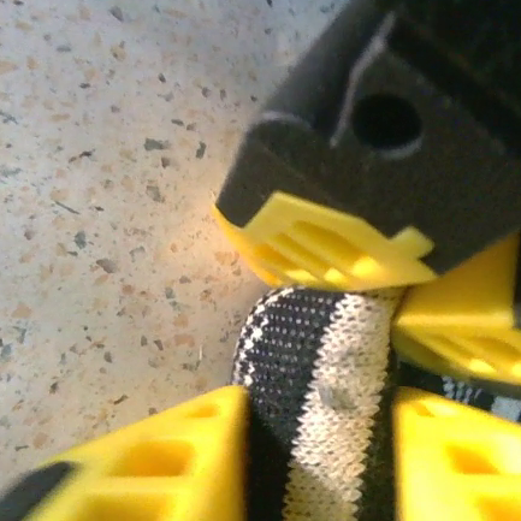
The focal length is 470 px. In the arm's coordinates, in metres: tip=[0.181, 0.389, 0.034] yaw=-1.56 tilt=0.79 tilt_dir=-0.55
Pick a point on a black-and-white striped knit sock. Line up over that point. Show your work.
Black-and-white striped knit sock: at (314, 363)
Going straight down, the gripper lands at: (319, 412)
Error right in the image ≈ -0.008 m
Error up in the image ≈ 0.010 m
Image right, in the arm's axes = (cos(yaw), sin(yaw)) = (cos(-1.56), sin(-1.56)) = (0.011, -1.000)
Image up, in the arm's axes = (-sin(yaw), cos(yaw)) = (1.000, 0.011)
Move = error right × image right + error up × image up = -0.008 × (0.011, -1.000) + 0.010 × (1.000, 0.011) = (0.010, 0.008) m
Goal = tip + move = (0.181, 0.389) + (0.010, 0.008) = (0.191, 0.397) m
Length of the move = √(0.010² + 0.008²) = 0.013 m
Lined up before the move (within 0.02 m)? 0.013 < 0.02, so yes
